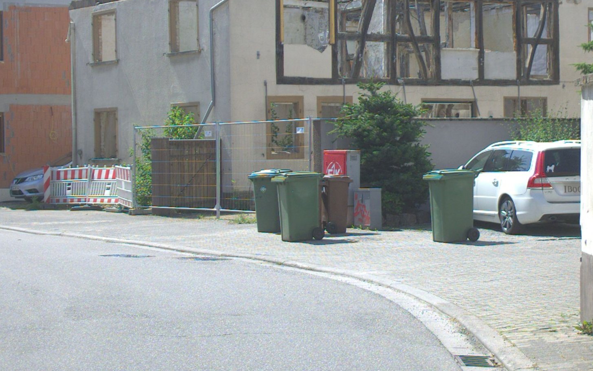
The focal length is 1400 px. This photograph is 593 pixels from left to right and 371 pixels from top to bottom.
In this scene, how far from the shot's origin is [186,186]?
31.5 metres

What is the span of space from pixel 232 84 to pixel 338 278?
16.3 m

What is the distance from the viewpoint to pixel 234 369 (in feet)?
31.0

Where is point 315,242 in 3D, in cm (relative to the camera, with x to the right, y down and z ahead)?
(29, 87, 2159)

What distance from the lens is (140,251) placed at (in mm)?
20603

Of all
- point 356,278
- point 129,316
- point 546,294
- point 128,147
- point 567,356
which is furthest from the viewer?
point 128,147

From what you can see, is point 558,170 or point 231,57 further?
point 231,57

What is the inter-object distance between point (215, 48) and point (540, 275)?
59.0ft

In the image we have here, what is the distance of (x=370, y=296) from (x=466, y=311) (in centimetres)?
150

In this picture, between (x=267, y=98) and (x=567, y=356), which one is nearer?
(x=567, y=356)

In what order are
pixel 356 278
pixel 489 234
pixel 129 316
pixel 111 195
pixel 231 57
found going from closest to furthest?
pixel 129 316 < pixel 356 278 < pixel 489 234 < pixel 231 57 < pixel 111 195

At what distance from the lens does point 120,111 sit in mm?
38781

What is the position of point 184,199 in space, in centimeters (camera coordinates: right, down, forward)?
(-251, 32, 3136)

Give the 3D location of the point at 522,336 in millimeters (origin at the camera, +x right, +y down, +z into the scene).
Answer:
(1798, 1192, 11117)

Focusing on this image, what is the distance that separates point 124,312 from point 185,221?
15.6m

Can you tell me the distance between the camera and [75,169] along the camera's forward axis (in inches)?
1467

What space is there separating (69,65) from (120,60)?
6315mm

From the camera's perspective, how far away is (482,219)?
20941mm

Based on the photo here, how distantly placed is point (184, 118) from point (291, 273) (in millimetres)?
16251

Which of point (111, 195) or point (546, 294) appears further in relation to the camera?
point (111, 195)

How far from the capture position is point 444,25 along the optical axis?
35159 millimetres

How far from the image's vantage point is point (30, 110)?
42.0 m

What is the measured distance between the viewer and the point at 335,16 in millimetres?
36810
